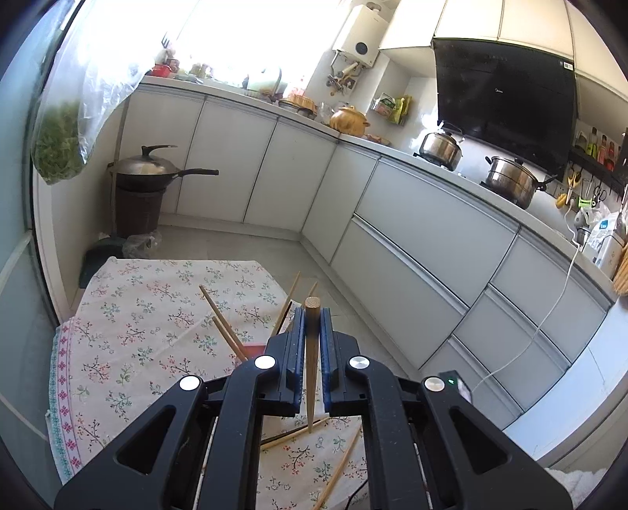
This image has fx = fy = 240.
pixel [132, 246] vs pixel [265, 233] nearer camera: pixel [132, 246]
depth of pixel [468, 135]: 109.1 cm
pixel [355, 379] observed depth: 7.2 cm
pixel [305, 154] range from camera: 130.1 cm
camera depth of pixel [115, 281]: 40.7 cm
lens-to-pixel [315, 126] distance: 121.6 cm
